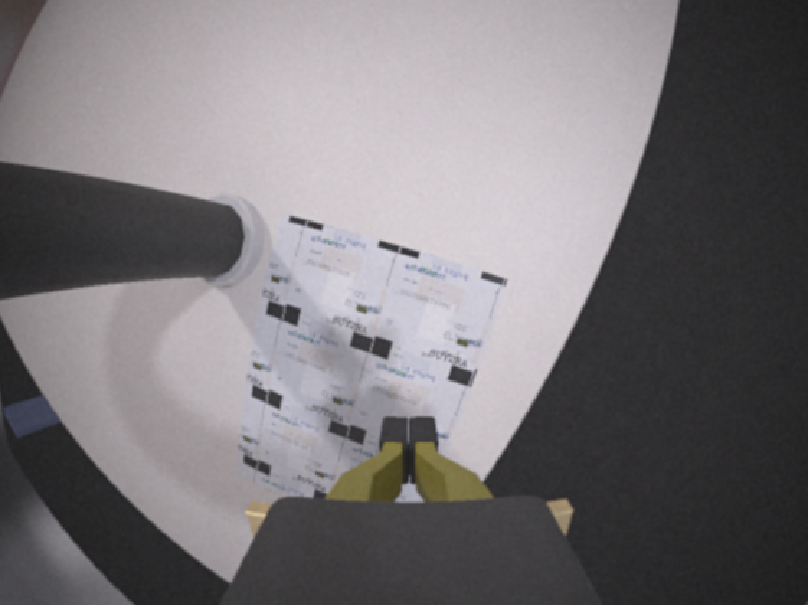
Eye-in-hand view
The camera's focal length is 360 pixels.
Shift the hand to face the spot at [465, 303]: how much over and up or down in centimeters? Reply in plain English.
The end effector points straight at the spot at [465, 303] after shifting 4.7cm right and 3.8cm up.
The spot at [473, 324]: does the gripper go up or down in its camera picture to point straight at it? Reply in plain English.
To point right at the spot at [473, 324], the image-frame shift for the gripper is up.
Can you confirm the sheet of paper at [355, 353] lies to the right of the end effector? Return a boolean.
False
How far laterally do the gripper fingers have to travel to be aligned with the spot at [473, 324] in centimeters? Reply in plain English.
The TCP must translate sideways to align with the spot at [473, 324], by 5.3cm right.
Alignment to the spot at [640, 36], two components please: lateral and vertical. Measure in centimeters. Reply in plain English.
Depth aside, aligning with the spot at [640, 36] needs a move of 23.2cm right and 30.9cm up.
